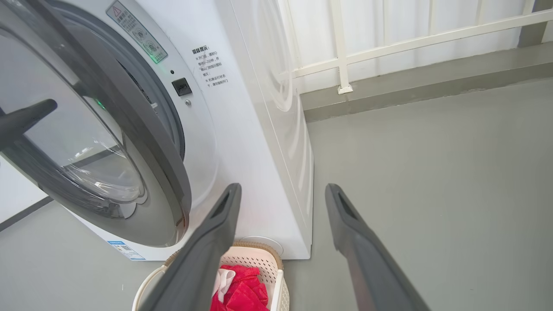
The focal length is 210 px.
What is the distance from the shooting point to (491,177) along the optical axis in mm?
567

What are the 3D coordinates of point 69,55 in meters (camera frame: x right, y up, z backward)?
(-0.171, 0.082, -0.166)

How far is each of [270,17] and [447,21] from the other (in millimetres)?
990

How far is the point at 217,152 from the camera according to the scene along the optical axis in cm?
35.5

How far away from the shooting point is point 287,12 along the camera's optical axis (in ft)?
3.310

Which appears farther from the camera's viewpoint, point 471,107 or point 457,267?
point 471,107

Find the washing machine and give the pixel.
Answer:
(259, 130)

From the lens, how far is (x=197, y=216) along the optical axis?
0.462 meters

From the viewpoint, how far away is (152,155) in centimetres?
22.9

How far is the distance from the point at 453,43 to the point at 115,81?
1.432 meters

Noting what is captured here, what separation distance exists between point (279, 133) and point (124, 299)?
27.21 inches

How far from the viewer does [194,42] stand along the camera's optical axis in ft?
0.837

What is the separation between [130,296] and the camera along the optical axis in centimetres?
60.5

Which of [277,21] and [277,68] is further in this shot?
[277,21]

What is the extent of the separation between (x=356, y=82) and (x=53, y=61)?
124.3 centimetres

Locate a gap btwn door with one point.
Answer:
(130, 120)

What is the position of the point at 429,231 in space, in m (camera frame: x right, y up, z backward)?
(0.372, -0.188, -0.508)

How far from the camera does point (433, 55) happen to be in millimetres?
1083
